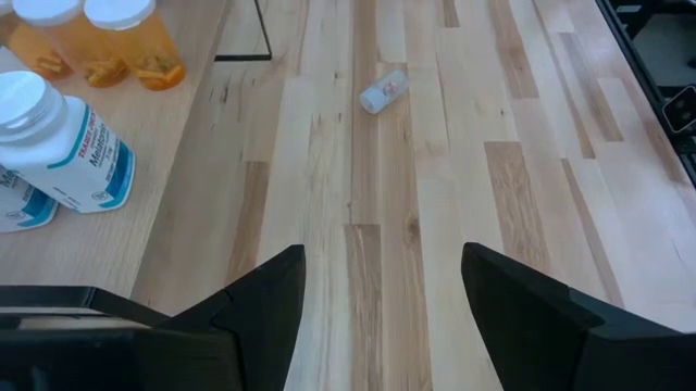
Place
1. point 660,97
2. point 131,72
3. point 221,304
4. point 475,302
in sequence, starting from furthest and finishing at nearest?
point 660,97 → point 131,72 → point 475,302 → point 221,304

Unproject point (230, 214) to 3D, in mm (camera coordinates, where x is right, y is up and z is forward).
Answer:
(-138, -17, 401)

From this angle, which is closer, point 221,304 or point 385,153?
point 221,304

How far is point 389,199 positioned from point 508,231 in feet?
0.440

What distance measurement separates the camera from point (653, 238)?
0.375 metres

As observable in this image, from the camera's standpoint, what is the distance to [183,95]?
0.289 meters

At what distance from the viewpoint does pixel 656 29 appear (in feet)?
6.445

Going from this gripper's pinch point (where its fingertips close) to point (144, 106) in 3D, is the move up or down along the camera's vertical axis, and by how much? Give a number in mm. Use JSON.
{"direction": "up", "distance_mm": 94}

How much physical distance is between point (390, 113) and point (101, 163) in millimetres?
340

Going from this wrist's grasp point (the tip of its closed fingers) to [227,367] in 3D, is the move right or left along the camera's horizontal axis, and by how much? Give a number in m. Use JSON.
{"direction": "left", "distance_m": 0.030}

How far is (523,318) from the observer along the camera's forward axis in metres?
0.074

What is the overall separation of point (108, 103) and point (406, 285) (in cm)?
31.2

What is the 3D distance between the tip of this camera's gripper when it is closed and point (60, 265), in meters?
0.221

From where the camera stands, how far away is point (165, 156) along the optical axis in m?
0.257

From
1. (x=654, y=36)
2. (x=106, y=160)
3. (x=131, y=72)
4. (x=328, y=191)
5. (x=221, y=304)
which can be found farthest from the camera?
(x=654, y=36)

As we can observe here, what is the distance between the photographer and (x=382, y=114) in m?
0.469

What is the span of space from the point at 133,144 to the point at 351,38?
1.270ft

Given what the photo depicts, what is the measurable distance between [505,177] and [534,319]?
37.9 centimetres

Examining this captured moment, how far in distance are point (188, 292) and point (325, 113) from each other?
273 mm

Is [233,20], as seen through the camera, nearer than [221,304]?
No

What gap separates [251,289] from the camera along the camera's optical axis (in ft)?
0.244

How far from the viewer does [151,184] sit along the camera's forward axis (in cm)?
24.6

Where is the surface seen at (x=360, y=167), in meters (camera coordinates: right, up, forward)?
(0.011, 0.038, 0.428)

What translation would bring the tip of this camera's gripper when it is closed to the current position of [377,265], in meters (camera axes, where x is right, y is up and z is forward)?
(0.018, -0.050, 0.259)

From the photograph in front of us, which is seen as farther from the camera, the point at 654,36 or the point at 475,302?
the point at 654,36

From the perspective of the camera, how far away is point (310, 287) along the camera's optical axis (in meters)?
0.359

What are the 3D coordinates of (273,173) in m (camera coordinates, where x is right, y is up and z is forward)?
(-0.094, 0.032, 0.427)
